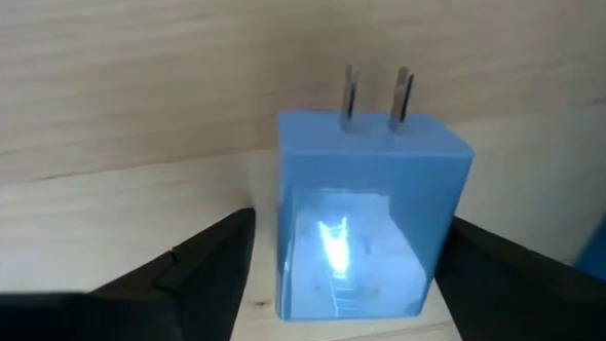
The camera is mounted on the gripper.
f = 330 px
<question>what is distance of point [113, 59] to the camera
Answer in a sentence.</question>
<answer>Its depth is about 84 millimetres.</answer>
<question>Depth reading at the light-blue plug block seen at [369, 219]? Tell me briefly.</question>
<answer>Close to 81 millimetres.</answer>
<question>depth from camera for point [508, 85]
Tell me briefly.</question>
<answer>Approximately 95 millimetres.</answer>
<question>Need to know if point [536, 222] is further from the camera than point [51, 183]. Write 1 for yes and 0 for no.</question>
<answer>1</answer>
